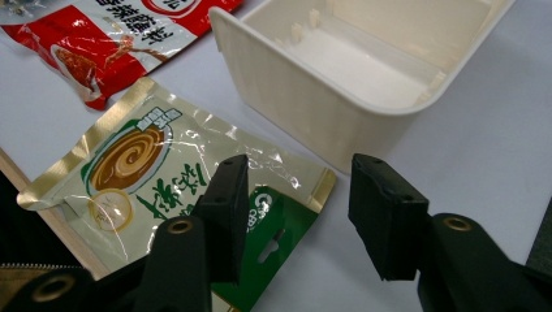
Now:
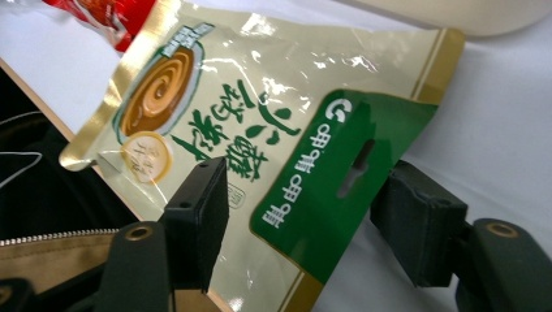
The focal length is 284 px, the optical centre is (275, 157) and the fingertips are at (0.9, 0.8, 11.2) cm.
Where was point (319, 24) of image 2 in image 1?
[258, 135]
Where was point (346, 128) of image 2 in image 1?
[267, 216]
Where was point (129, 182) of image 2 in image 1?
[88, 228]
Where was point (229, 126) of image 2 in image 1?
[185, 196]
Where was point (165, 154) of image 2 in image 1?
[129, 209]
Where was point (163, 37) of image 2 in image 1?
[136, 109]
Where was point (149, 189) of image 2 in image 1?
[109, 236]
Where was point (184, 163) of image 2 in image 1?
[143, 218]
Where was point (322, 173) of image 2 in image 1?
[249, 244]
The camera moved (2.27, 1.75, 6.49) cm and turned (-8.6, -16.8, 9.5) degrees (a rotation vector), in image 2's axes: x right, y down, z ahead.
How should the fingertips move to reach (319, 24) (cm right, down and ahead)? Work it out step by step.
In image 1: (258, 135)
Lens distortion: small
With the camera's turn undone = (258, 135) rotated by (8.6, 16.8, -9.5) degrees = (336, 86)
Shift in y = 86 - 24 = 62 px
Pixels from centre = 86 - 157 = -71 px
Depth = (focal length * move down - pixels from centre * move ahead) / shift = (284 * 1.75 - (-71) * 6.49) / 62 = (497 - (-460.79)) / 62 = 957.79 / 62 = 15.4 cm
Right of the camera = (x - centre x) * depth / focal length = (319 - 275) * 15.4 / 284 = 2.4 cm
Down from the camera = (y - centre y) * depth / focal length = (24 - 157) * 15.4 / 284 = -7.2 cm
From the fingertips = (right, down, depth) - fingertips = (2.4, -7.2, 15.4) - (0.9, 0.8, 11.2) = (1.5, -8.0, 4.2) cm
Is that point where the fingertips would close? no
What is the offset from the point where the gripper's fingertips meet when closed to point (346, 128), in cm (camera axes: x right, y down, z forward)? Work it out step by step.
In image 1: (267, 216)
Lens distortion: small
With the camera's turn undone = (267, 216) rotated by (8.6, 16.8, -9.5) degrees = (358, 167)
Shift in y = 167 - 128 = 39 px
Pixels from centre = 167 - 157 = 10 px
Depth = (focal length * move down - pixels from centre * move ahead) / shift = (284 * 1.75 - 10 * 6.49) / 39 = (497 - 64.9) / 39 = 432.1 / 39 = 11.1 cm
Right of the camera = (x - centre x) * depth / focal length = (346 - 275) * 11.1 / 284 = 2.8 cm
Down from the camera = (y - centre y) * depth / focal length = (128 - 157) * 11.1 / 284 = -1.1 cm
From the fingertips = (right, down, depth) - fingertips = (2.8, -1.1, 11.1) - (0.9, 0.8, 11.2) = (1.9, -1.9, -0.1) cm
Is that point where the fingertips would close? no
